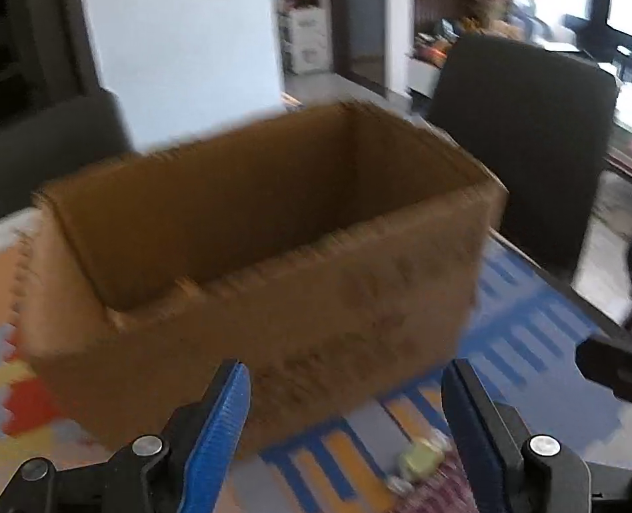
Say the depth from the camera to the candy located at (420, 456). Roughly 222 mm.
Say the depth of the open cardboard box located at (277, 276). Roughly 152 mm.
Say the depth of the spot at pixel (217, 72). Roughly 1263 mm.
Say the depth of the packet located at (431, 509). Roughly 197 mm.
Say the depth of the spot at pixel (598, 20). Roughly 2504 mm.
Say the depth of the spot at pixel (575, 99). Roughly 547 mm.
